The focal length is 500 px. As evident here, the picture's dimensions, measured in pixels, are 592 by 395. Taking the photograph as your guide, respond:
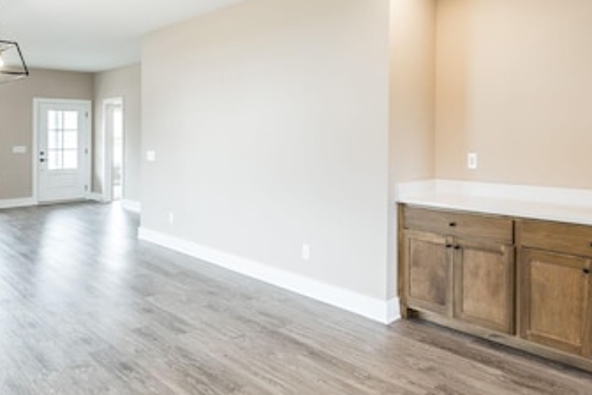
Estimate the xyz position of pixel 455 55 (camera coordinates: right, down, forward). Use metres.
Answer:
(1.26, -1.12, 3.79)

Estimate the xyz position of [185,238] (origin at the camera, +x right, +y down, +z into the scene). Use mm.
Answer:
(-1221, 434, 5870)

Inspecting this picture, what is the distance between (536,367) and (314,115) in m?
2.37

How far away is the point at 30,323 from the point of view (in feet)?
12.8

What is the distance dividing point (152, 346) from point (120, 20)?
3809mm

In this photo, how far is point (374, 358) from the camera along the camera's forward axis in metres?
3.18

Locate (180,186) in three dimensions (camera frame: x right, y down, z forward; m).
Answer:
(-1.31, -0.16, 5.92)

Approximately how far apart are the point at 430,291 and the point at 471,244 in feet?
1.60

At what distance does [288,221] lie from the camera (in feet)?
14.6

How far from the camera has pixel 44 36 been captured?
6568 millimetres

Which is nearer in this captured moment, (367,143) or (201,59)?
(367,143)

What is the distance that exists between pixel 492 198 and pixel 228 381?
2.16m

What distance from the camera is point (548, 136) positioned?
3325mm

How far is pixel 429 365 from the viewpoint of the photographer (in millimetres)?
3067

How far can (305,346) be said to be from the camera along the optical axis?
11.1 ft

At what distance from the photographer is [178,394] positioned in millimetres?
2853

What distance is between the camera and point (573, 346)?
2876 millimetres

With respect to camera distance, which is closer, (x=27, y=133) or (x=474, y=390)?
(x=474, y=390)

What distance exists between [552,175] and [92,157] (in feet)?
30.5

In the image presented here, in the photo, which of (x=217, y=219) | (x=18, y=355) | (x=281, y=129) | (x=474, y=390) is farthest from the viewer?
(x=217, y=219)

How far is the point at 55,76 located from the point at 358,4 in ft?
26.2

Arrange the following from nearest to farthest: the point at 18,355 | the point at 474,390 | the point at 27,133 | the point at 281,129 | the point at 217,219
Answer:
the point at 474,390 → the point at 18,355 → the point at 281,129 → the point at 217,219 → the point at 27,133

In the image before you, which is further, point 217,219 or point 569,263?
point 217,219
